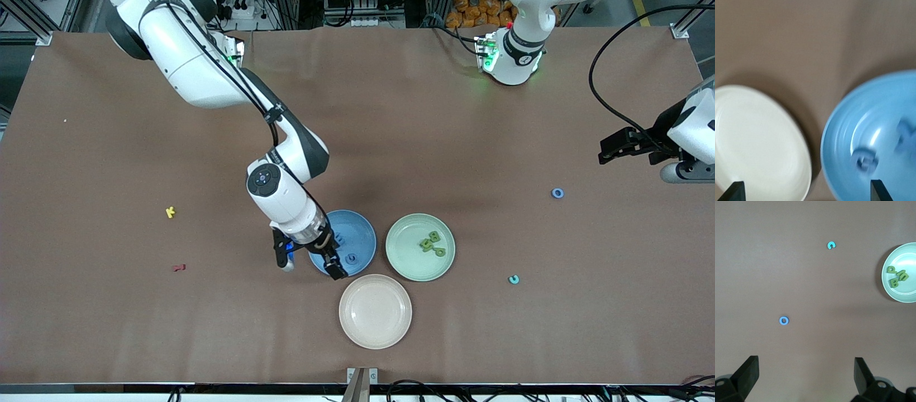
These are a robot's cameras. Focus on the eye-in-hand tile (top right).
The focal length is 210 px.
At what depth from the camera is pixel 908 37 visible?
20.0 cm

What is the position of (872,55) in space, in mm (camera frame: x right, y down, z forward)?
(59, -46, 218)

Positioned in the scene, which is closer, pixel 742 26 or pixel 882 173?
pixel 882 173

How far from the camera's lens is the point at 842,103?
225mm

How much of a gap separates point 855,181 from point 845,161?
0.03 meters

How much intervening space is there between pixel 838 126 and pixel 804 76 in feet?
0.23

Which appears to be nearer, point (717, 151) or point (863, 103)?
point (863, 103)

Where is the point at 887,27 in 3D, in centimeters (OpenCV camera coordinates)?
(7.0, -7.1, 20.5)

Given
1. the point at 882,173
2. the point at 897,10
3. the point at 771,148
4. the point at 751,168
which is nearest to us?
the point at 897,10

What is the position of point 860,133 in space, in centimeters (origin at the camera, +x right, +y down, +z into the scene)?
(5.2, 3.8, 24.6)

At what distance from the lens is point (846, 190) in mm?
272

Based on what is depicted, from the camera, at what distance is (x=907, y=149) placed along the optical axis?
8.99 inches

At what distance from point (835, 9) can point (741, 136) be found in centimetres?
22.7

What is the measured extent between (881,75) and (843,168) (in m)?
0.13

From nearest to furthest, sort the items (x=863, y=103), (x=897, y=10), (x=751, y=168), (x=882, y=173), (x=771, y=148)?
(x=897, y=10)
(x=863, y=103)
(x=882, y=173)
(x=771, y=148)
(x=751, y=168)

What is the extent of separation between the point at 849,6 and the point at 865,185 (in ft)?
0.69

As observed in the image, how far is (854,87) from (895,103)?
0.156 ft

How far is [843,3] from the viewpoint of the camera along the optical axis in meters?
0.21

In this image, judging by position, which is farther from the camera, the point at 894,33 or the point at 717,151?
the point at 717,151

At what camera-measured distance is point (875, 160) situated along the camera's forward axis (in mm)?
249

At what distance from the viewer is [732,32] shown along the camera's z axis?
279 mm

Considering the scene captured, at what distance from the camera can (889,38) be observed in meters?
0.21

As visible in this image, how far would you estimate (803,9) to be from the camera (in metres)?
0.23
